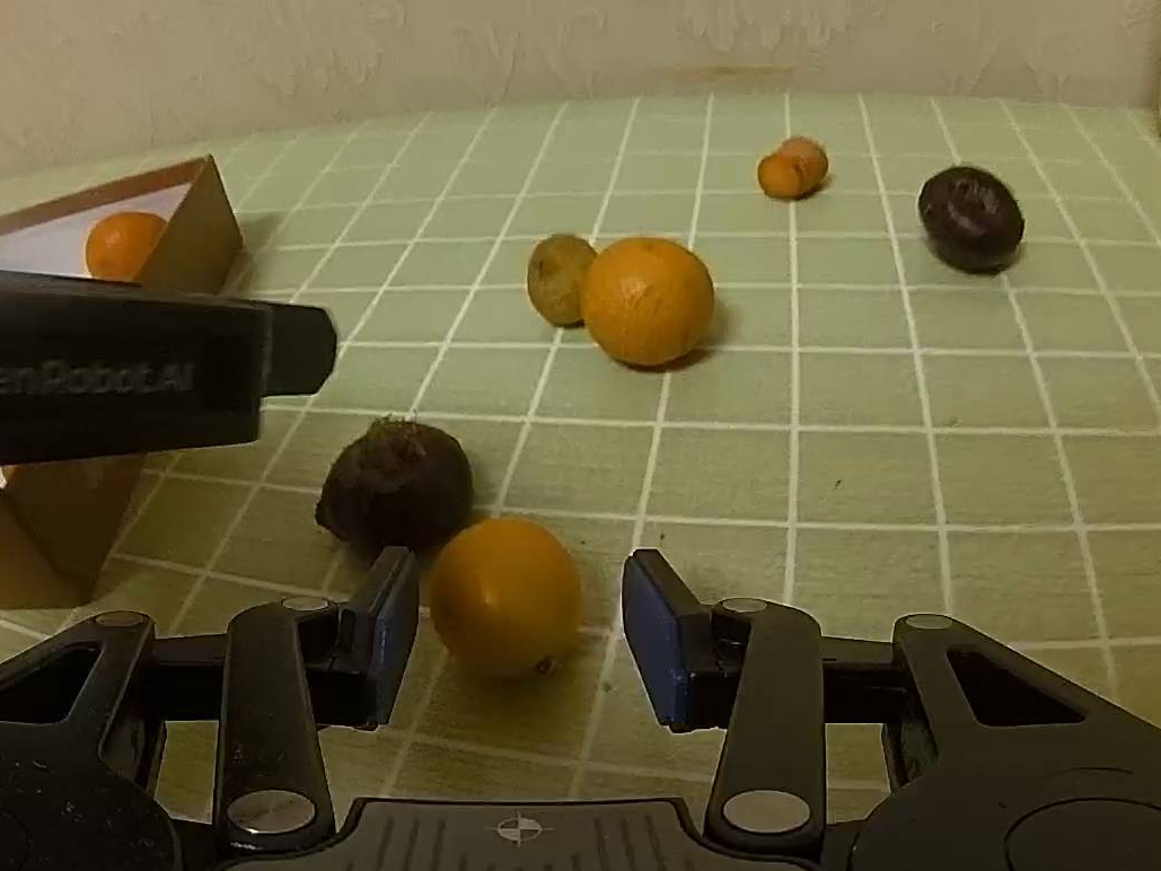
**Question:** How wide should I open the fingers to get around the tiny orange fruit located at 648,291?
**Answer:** Close to 1.5 inches.

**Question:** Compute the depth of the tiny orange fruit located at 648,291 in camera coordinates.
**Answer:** About 9.3 inches.

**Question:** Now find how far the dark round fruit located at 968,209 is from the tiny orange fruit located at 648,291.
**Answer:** 4.7 inches

